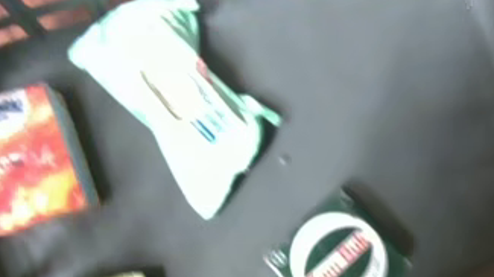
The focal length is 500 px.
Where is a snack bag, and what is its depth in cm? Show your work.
Position in the image: (14, 134)
Opposite edges: (0, 95), (44, 220)
Apparent size = sqrt((44 - 0)^2 + (220 - 95)^2) = 133 px
Physical size ≈ 7.2 cm
Distance = focal length * physical size / apparent size = 500 * 7.2 / 133 = 27.1 cm
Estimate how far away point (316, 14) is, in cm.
32.4
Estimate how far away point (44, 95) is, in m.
0.271
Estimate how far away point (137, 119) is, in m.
0.302
